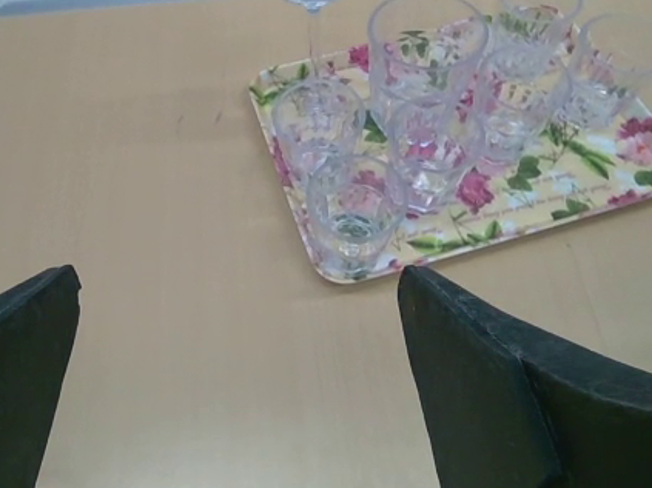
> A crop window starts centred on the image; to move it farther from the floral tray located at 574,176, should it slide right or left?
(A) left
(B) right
A
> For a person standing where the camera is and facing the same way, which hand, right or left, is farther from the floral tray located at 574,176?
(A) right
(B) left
B
